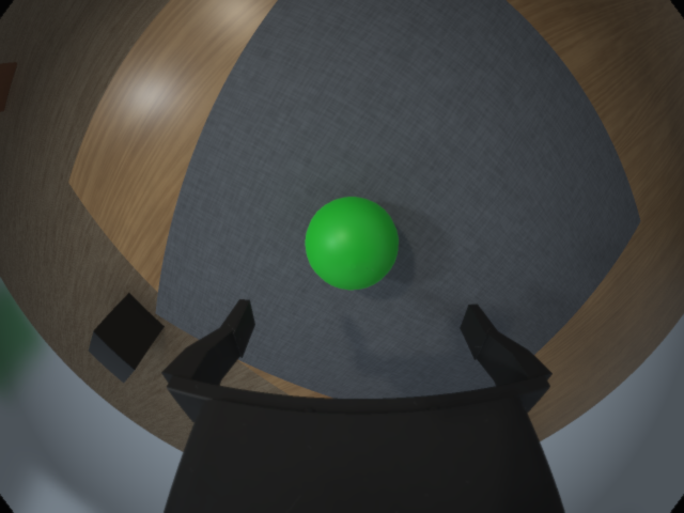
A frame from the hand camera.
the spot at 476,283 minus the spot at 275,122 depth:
0.05 m.
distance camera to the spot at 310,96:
0.14 m.
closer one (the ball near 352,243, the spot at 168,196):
The ball near 352,243.
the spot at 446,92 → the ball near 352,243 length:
0.12 m.
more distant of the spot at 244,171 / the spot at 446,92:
The spot at 244,171.
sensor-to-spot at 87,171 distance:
0.15 m.
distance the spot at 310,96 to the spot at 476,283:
0.19 m.
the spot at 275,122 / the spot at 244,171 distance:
0.04 m.
